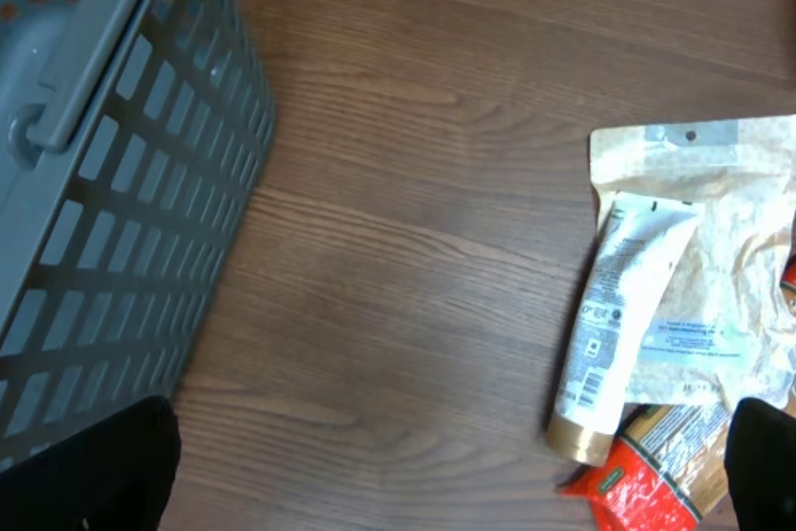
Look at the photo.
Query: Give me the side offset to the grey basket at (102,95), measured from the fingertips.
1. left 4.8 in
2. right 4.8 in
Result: 1
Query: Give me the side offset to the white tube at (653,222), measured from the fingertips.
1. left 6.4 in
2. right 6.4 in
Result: 2
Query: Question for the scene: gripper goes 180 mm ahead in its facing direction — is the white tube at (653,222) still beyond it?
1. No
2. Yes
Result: 2
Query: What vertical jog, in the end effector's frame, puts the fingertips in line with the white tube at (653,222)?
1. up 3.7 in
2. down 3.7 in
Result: 2
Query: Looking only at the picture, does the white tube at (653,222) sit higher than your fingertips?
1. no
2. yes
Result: 2
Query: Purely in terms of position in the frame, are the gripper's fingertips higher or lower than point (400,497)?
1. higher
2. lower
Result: 1
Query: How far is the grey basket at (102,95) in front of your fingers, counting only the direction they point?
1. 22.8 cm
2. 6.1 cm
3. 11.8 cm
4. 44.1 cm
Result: 3
